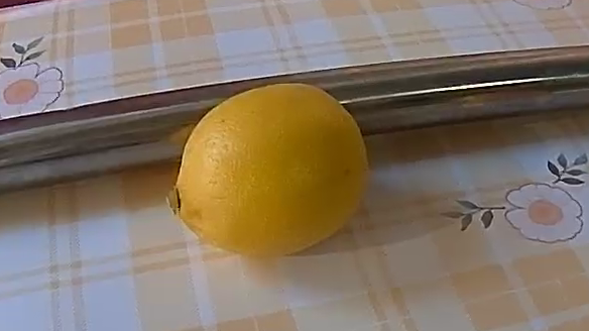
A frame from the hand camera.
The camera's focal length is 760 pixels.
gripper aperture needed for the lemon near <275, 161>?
about 5.9 centimeters
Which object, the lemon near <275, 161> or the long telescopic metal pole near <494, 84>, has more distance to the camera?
the long telescopic metal pole
